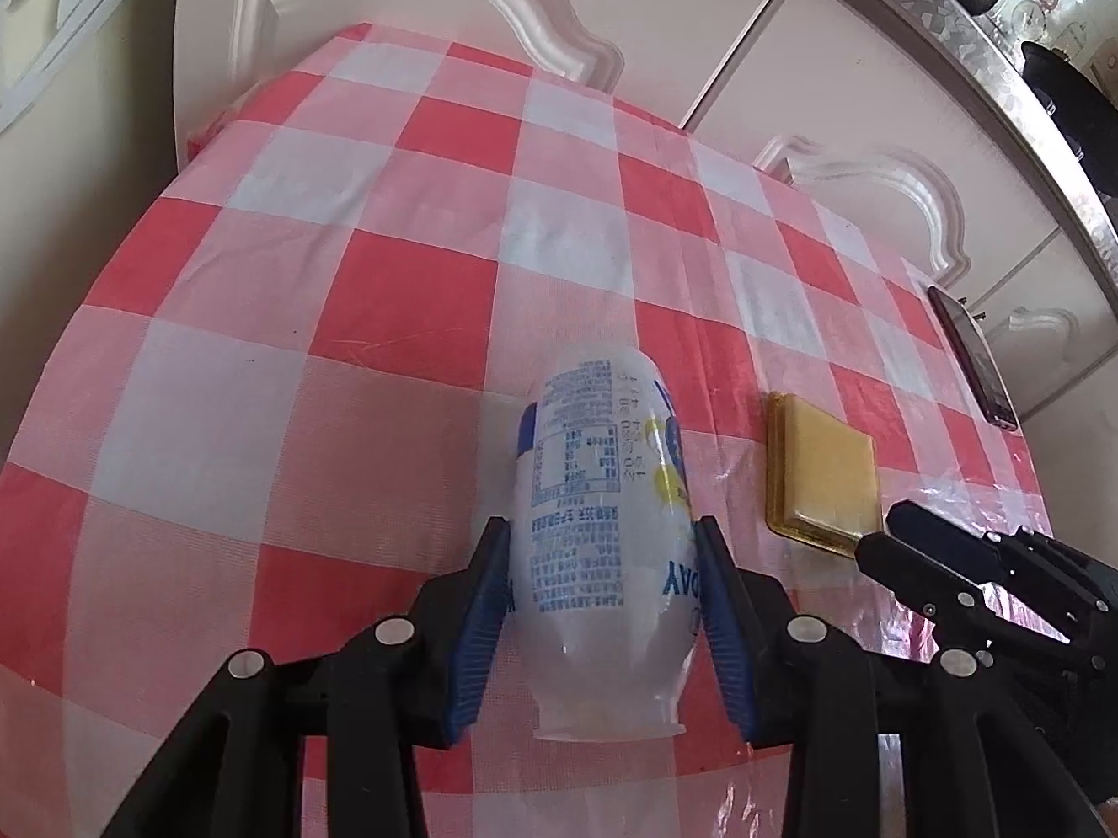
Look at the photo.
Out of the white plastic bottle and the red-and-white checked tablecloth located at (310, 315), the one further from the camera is the red-and-white checked tablecloth.
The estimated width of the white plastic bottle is 3.9 cm.
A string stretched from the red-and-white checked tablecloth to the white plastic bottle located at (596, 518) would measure 10.8 cm.
